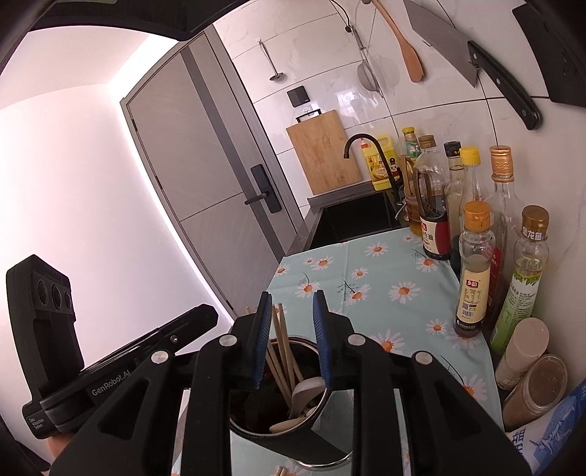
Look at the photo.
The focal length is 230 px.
[request] Depth to the point at <218, 156>, please.
[reply] 45.8 inches
[request] What distance separates the point at <201, 248> from the camera?
[reply] 59.8 inches
[request] For this photo, is the point at <177, 226> or the point at <229, 73> closer to the camera?
[reply] The point at <229, 73>
[request] Report the depth value at the point at <275, 142>.
[reply] 40.7 inches
